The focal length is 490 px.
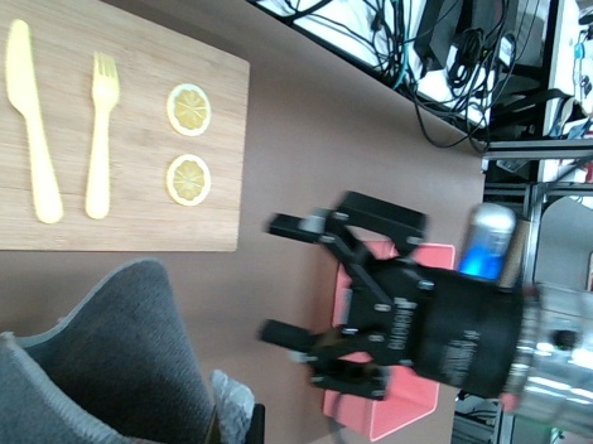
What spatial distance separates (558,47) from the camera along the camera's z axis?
1801 mm

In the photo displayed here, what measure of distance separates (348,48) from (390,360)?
0.62m

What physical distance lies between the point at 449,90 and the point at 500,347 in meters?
0.92

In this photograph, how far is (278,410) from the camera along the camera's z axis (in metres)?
0.73

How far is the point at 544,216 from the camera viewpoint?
1.76 meters

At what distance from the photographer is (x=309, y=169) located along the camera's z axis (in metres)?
0.75

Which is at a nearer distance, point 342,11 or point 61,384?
point 61,384

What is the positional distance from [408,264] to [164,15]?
391mm

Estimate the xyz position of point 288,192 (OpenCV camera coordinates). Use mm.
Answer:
(-13, -43, 718)

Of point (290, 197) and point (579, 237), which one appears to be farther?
point (579, 237)

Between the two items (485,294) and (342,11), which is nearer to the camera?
(485,294)

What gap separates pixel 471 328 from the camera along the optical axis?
0.31 metres

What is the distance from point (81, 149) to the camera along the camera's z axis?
1.542ft

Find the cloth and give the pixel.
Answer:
[64, 392]

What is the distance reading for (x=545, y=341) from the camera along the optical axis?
0.956 feet

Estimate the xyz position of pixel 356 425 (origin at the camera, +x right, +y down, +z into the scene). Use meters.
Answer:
(0.097, 0.329, 0.779)

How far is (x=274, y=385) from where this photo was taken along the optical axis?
0.72m

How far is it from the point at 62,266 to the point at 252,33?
0.38 m
